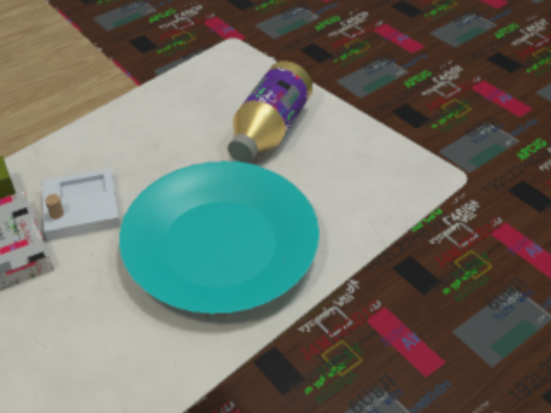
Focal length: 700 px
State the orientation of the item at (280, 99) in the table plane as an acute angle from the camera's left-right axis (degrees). 66
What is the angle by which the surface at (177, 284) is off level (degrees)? 24
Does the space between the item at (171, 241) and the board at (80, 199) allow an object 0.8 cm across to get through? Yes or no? Yes.
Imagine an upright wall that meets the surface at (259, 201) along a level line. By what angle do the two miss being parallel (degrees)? 67
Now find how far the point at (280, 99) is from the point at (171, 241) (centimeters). 20.0
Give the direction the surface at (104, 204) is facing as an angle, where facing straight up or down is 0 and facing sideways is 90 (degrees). 0
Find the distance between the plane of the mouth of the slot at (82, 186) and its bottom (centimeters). 0.7
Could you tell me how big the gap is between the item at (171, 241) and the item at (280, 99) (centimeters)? 0.6
